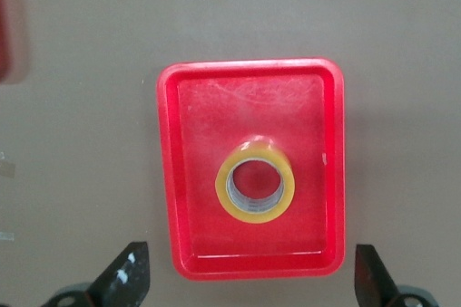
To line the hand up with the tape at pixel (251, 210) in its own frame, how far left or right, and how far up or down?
26 millimetres to the left, then 104 millimetres down

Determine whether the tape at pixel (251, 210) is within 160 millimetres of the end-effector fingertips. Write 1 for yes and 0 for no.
0

